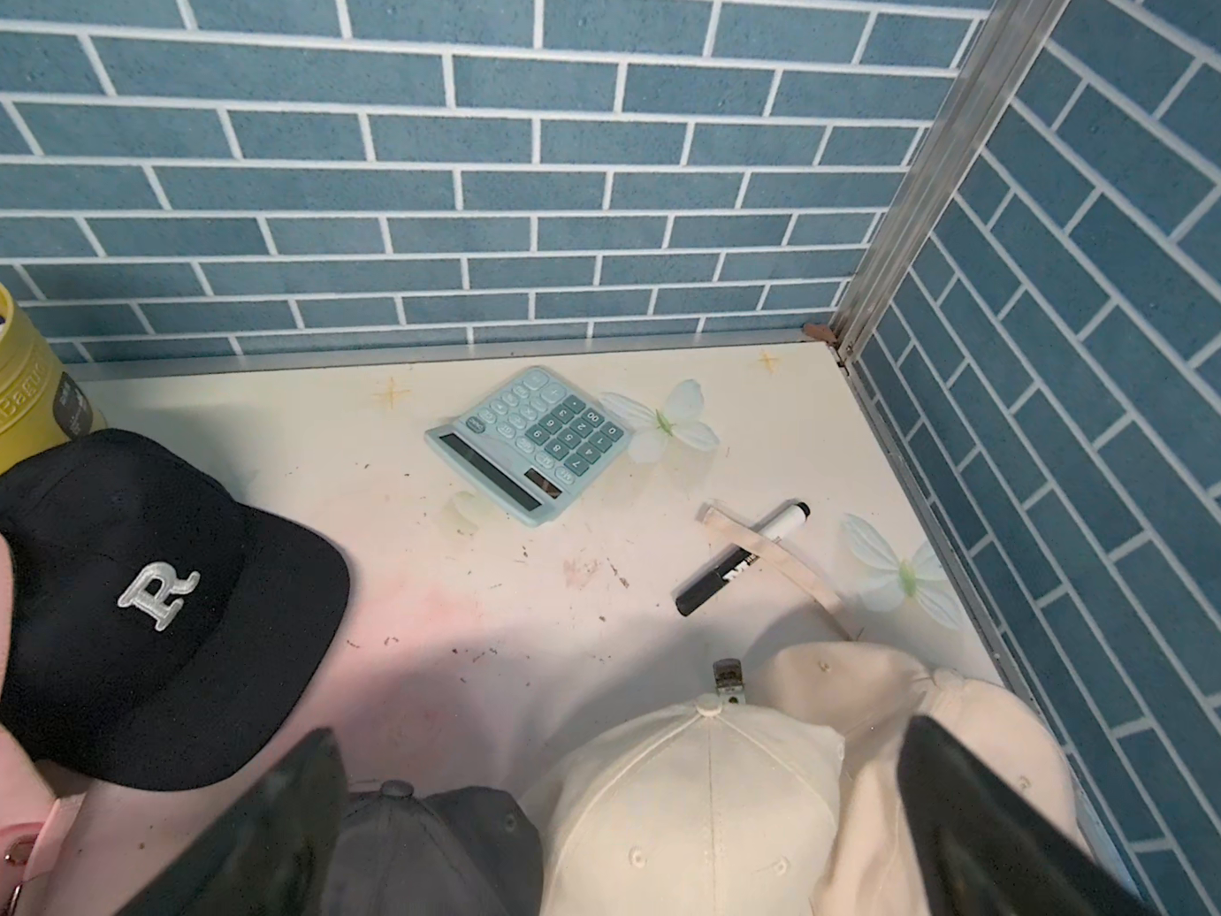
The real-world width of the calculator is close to 12.0 centimetres.
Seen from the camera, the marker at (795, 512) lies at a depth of 52.8 centimetres.
